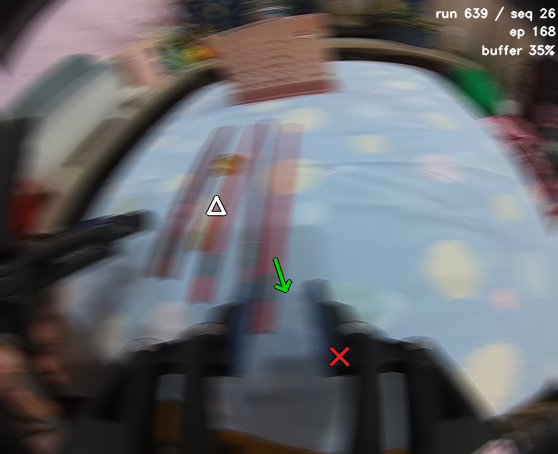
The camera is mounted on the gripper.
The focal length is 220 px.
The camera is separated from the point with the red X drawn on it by 6.6 cm.
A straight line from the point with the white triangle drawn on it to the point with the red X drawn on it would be 17.4 cm long.
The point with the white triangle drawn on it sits 20.2 cm from the camera.
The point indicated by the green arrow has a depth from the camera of 14.0 cm.
